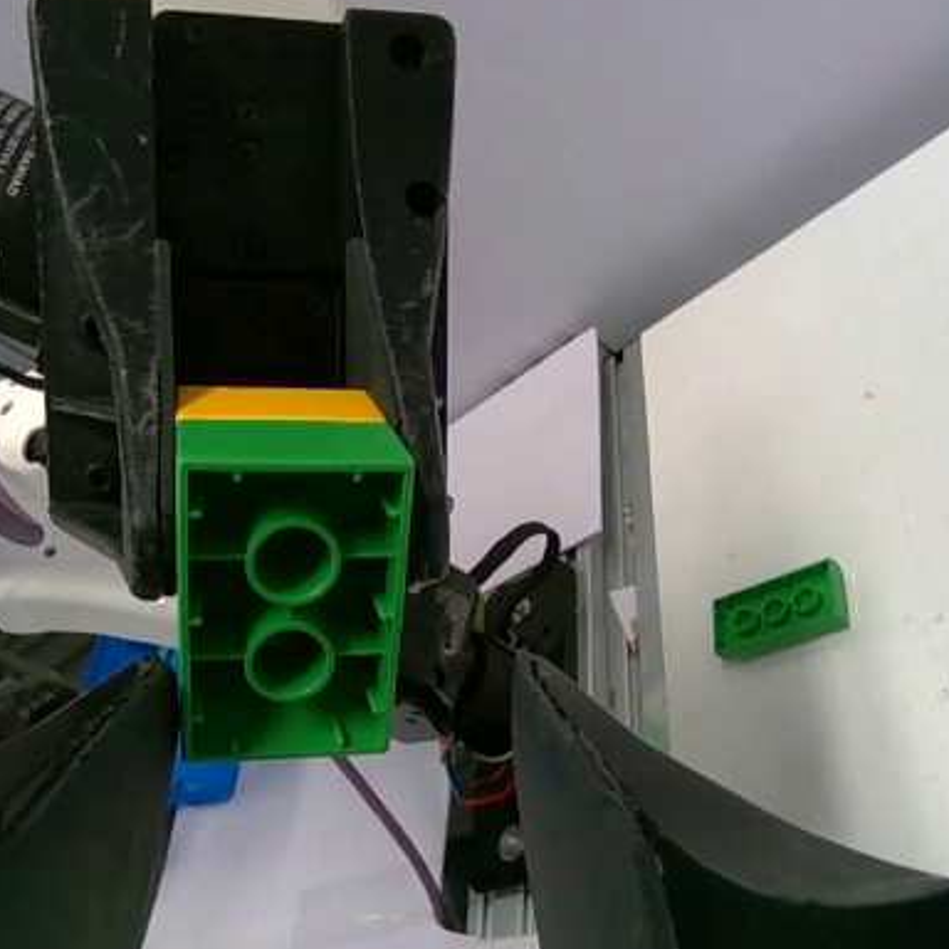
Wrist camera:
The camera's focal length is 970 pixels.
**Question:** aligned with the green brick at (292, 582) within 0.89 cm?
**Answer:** No.

